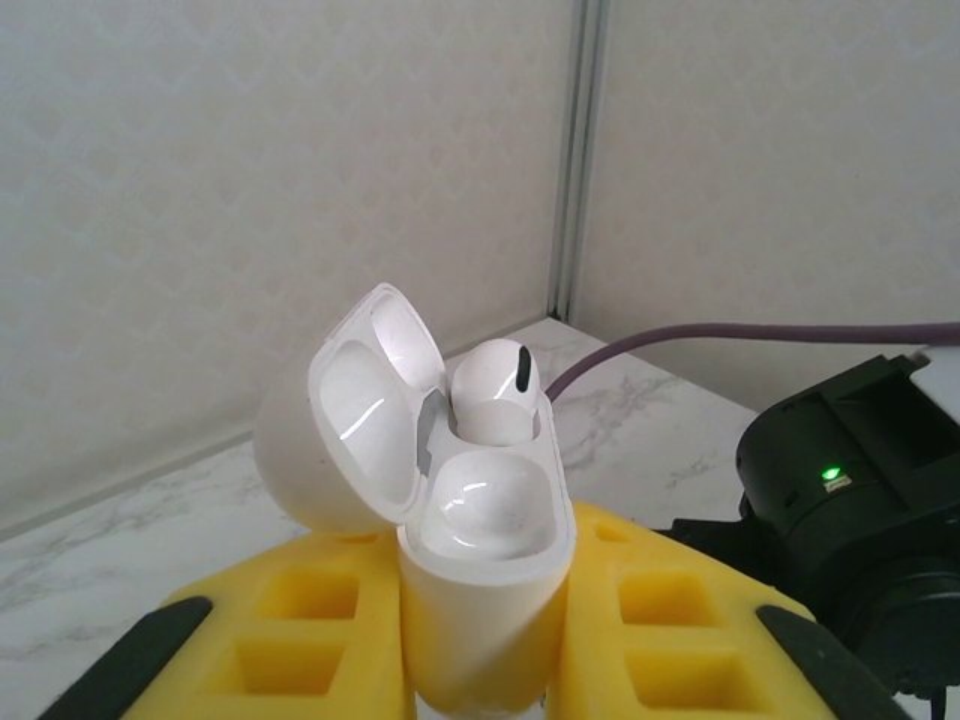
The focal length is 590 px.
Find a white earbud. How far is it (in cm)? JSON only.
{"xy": [495, 386], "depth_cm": 9.5}
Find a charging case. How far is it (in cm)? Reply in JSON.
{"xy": [362, 453], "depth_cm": 6.6}
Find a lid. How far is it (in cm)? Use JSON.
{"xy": [338, 420], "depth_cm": 6.4}
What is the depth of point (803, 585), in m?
0.171
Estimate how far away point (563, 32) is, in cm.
75.7
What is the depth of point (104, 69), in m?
0.449
